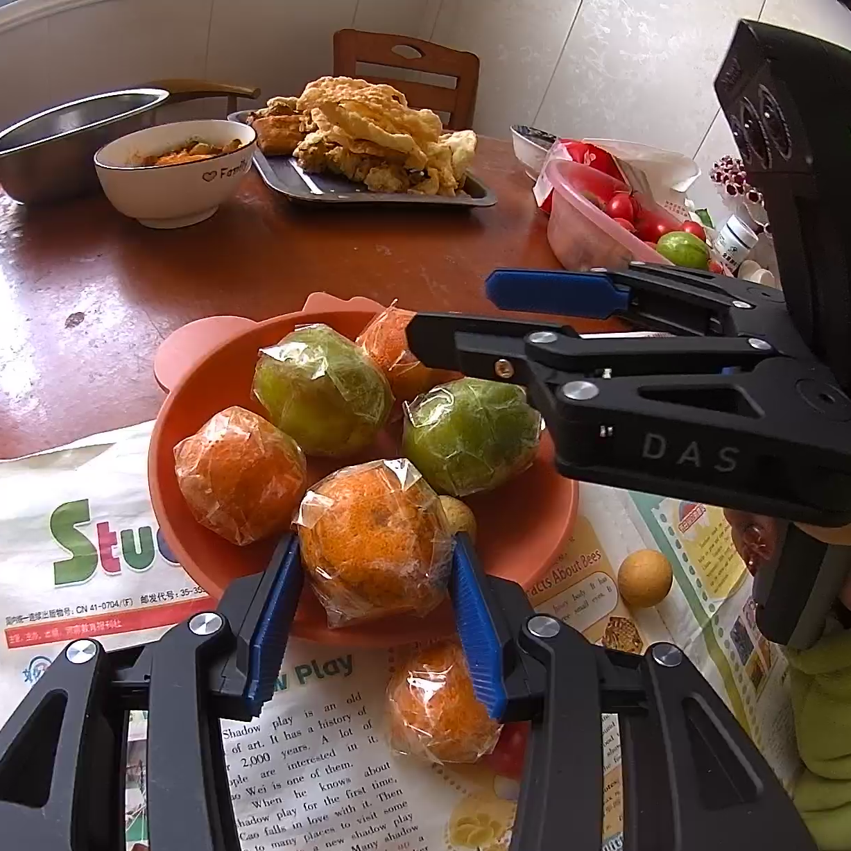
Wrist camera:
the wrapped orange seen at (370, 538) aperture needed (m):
0.041
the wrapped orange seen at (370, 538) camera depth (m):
0.101
